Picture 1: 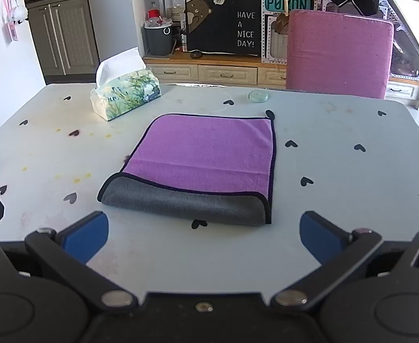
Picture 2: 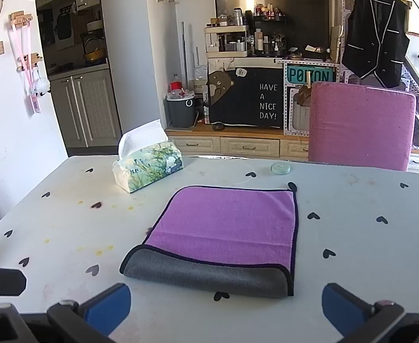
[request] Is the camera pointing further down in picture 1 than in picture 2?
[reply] Yes
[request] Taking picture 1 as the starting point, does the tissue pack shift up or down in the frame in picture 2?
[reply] Down
